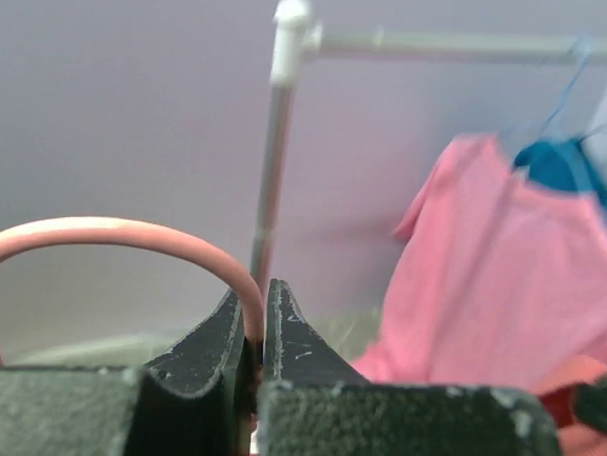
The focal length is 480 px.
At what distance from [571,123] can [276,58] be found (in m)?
0.693

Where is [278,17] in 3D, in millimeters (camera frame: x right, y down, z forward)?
(-21, -171, 385)

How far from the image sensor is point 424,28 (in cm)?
67.3

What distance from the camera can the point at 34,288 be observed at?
2.295 ft

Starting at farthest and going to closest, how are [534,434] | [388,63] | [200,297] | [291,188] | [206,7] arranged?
[200,297], [291,188], [388,63], [206,7], [534,434]

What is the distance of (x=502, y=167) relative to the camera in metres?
0.602

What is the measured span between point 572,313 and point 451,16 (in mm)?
433

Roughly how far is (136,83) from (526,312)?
0.546m

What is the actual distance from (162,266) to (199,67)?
1.067ft

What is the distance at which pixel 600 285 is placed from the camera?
0.462 m

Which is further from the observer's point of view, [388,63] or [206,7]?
[388,63]

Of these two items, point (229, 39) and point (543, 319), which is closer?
point (543, 319)

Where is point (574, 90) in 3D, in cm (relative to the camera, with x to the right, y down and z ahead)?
(46.7, -23.7, 83.0)

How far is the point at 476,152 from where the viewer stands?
656 millimetres

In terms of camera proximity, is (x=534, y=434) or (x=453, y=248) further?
(x=453, y=248)

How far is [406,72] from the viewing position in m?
0.708

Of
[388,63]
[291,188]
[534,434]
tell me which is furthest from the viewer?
[291,188]

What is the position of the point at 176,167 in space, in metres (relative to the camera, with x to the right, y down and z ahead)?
(-0.183, -0.086, 0.675)

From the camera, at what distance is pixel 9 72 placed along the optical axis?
535 millimetres

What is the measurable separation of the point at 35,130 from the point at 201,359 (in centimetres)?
60.8

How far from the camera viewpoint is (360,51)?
418 mm

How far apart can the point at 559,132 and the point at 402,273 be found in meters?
0.394

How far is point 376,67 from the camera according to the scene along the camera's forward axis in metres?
0.688
